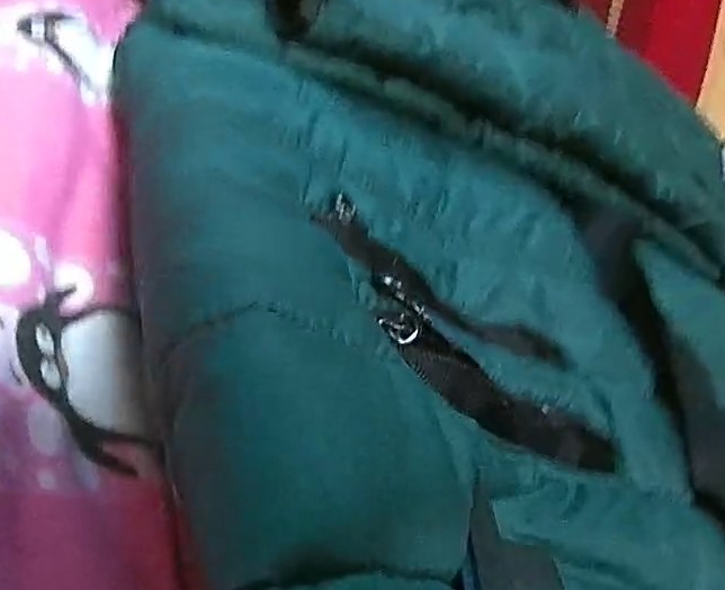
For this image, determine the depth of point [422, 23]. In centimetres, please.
29.1 cm

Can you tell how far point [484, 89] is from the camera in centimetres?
30.2 cm

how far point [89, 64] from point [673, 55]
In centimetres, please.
58.5 cm

